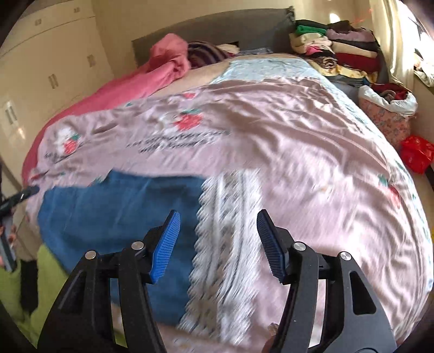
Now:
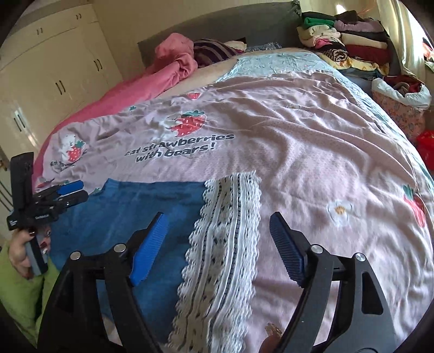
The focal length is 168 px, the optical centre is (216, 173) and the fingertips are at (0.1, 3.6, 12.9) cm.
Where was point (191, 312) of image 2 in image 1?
[203, 295]
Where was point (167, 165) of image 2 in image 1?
[171, 155]
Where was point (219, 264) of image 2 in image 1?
[227, 252]
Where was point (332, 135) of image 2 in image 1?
[315, 133]
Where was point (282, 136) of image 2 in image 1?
[272, 133]
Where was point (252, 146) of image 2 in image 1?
[247, 141]
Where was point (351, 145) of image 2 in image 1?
[332, 142]
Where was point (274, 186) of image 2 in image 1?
[268, 173]
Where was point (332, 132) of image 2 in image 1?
[315, 131]
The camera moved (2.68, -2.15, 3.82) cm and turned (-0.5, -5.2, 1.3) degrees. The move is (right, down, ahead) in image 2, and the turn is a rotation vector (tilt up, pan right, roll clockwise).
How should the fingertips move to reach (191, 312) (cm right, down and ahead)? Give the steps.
In image 1: (203, 295)
Lens distortion: too large to triangulate
Depth ≈ 11.7 cm
Right of the camera ≈ -2.4 cm
Down from the camera ≈ 13.2 cm
From the fingertips = (right, down, depth) − fingertips = (-2.4, 13.2, 11.7) − (0.1, 3.6, 12.9) = (-2.5, 9.6, -1.2) cm
If I closed now, would that point be between the fingertips? no
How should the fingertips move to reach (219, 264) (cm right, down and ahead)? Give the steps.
In image 1: (227, 252)
Lens distortion: too large to triangulate
Depth ≈ 13.9 cm
Right of the camera ≈ 0.3 cm
Down from the camera ≈ 8.4 cm
From the fingertips = (right, down, depth) − fingertips = (0.3, 8.4, 13.9) − (0.1, 3.6, 12.9) = (0.2, 4.8, 1.0) cm
If I closed now, would that point be between the fingertips? no
